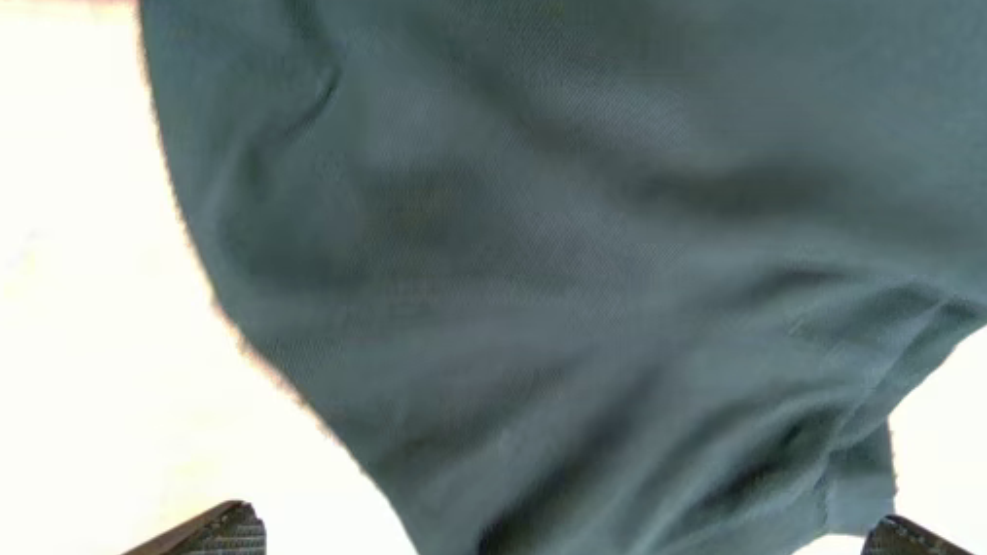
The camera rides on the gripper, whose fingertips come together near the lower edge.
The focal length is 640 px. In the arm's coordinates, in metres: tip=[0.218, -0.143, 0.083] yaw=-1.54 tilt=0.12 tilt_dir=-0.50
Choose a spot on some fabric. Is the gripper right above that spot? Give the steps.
Fabric: pixel (618, 207)
Where the gripper would land: (545, 324)
Offset right in the image ≈ 0.020 m
Offset up in the image ≈ 0.034 m
Image right, in the arm's axes = (cos(yaw), sin(yaw)) = (cos(-1.54), sin(-1.54)) = (0.031, -1.000)
Image up, in the arm's axes = (-sin(yaw), cos(yaw)) = (1.000, 0.031)
Move = offset right × image right + offset up × image up = 0.020 × (0.031, -1.000) + 0.034 × (1.000, 0.031) = (0.035, -0.019) m
Target = tip + move = (0.218, -0.143) + (0.035, -0.019) = (0.253, -0.162) m
Length of the move = √(0.035² + (-0.019)²) = 0.040 m
Lined up (within 0.02 m)? 0.040 ≥ 0.02, so no
